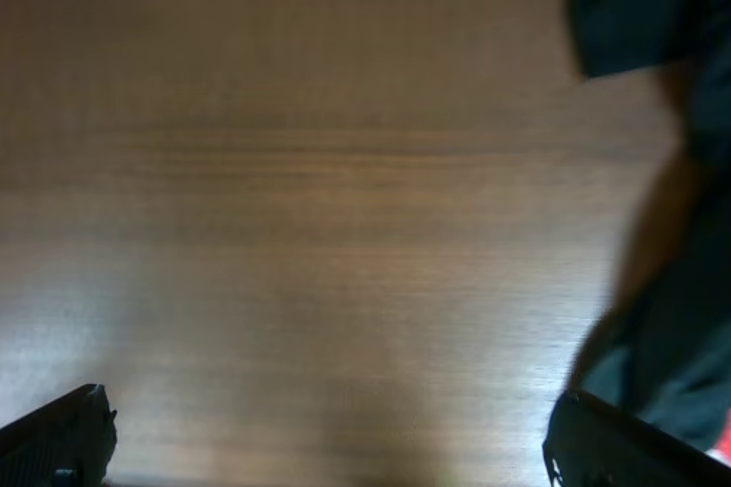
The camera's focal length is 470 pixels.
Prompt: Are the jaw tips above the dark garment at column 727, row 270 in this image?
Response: no

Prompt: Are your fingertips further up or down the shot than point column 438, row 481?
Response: up

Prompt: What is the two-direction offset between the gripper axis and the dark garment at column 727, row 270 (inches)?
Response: right: 10.1 inches, then down: 2.9 inches

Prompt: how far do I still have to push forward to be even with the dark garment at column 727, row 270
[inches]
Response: 7.8 inches

